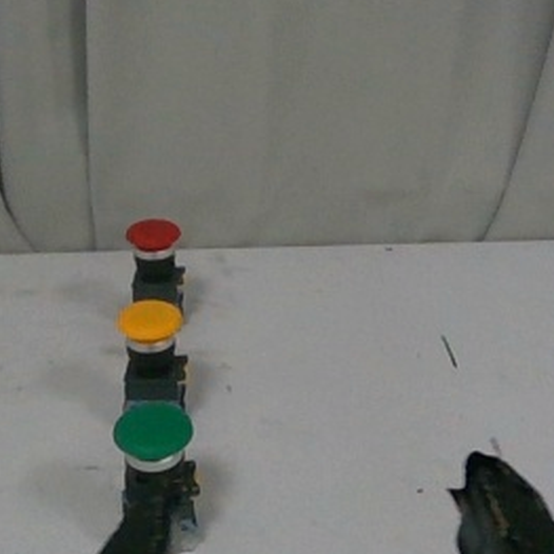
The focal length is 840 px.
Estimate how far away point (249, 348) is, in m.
0.59
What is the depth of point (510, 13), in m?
0.60
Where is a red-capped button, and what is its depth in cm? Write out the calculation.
Pixel: (152, 236)
Edges: (127, 235), (180, 235)
Apparent size = 180 - 127 = 53 px
Physical size ≈ 3.7 cm
Distance = focal length × physical size / apparent size = 840 × 3.7 / 53 = 58.6 cm
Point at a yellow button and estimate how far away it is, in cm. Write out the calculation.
Pixel: (146, 321)
Edges: (119, 321), (182, 321)
Apparent size = 182 - 119 = 63 px
Physical size ≈ 3.7 cm
Distance = focal length × physical size / apparent size = 840 × 3.7 / 63 = 49.3 cm
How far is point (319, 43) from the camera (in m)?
0.61
